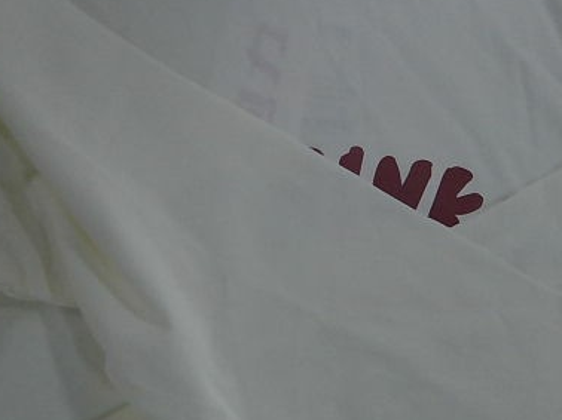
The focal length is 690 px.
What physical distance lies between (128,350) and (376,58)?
19.3 centimetres

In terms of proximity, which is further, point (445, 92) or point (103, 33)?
point (445, 92)

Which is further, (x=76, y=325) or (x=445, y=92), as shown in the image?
(x=445, y=92)

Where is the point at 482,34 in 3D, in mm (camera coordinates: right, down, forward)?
(119, -104, 399)

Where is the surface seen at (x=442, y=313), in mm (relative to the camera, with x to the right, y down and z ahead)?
(81, 52, 343)

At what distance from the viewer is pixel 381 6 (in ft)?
1.210

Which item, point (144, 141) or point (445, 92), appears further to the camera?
point (445, 92)

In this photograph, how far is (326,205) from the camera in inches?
13.01

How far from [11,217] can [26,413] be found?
7.3 cm

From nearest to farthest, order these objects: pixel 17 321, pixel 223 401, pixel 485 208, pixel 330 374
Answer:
pixel 17 321, pixel 223 401, pixel 330 374, pixel 485 208

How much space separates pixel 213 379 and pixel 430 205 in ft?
0.474

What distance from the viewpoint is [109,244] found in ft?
0.935

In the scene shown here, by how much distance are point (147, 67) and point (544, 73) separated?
248 mm

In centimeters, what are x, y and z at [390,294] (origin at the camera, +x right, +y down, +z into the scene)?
(5.3, 4.1, 33.4)

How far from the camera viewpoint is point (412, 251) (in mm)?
345

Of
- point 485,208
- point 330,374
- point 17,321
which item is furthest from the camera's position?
point 485,208

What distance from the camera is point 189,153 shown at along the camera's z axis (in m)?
0.306

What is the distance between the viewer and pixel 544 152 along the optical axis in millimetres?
404

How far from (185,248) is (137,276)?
2.3cm

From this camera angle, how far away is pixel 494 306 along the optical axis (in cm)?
35.7

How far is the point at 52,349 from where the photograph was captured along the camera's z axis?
0.269 m

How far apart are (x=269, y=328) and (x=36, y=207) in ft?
0.356

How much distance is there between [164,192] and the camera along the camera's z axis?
298 mm
